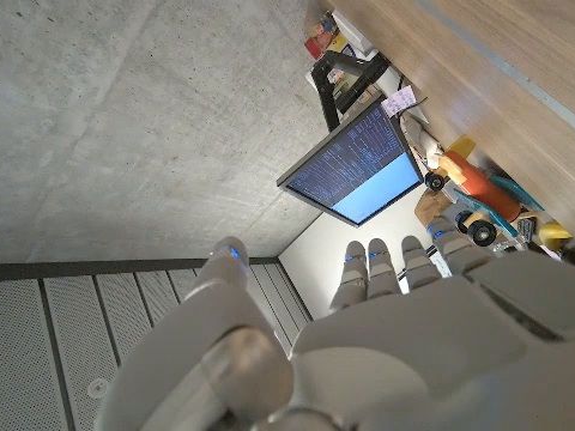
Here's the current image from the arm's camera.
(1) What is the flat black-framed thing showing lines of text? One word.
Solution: Monitor
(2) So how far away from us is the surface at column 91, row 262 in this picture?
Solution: 1.52 metres
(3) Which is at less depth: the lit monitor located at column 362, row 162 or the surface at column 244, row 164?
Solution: The lit monitor located at column 362, row 162
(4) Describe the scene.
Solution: A grey robot hand with blue marks on its fingers reaches into a tilted view of a room with a concrete surface and grey perforated panels. Beyond the fingers, a screen showing text stands near a wooden surface. Colourful items, including something orange with black wheels, are cluttered beside it.
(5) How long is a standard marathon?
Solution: A standard marathon is 42.195 kilometres, or about 26.2 miles, long.
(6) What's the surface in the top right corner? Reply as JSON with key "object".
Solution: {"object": "wooden tabletop"}
